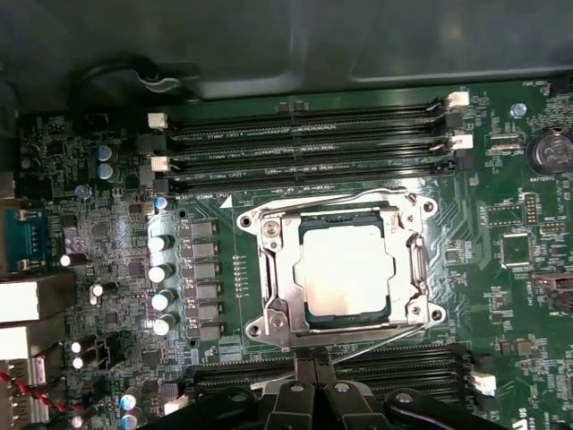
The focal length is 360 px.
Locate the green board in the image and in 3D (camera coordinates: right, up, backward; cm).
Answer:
(528,340), at (12.7, -6.4, -18.3)

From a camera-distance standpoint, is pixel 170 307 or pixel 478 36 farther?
pixel 170 307

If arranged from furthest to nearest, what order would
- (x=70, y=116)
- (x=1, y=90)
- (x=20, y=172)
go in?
(x=70, y=116) > (x=20, y=172) > (x=1, y=90)

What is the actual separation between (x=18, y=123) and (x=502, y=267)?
262 mm

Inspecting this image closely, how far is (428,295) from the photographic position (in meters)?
0.18

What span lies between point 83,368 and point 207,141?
0.412 feet

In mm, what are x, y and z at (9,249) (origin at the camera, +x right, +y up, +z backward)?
(-133, -14, -168)

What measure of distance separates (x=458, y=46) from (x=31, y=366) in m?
0.24

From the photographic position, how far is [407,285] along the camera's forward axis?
0.578 ft

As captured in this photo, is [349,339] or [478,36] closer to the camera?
[478,36]

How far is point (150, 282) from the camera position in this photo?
180 millimetres

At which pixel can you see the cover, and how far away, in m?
(407,260), 0.176 m

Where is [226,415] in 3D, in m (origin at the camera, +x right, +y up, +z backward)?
(-0.016, -0.052, -0.094)

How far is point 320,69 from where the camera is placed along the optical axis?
0.16 m

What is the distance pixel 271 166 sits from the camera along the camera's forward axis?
0.588 ft

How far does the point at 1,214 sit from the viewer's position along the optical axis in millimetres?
166

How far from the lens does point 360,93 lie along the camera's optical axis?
0.18 meters

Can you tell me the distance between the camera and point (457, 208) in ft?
0.60

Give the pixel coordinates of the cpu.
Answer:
[345,271]

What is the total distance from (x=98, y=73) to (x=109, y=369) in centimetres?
13.4
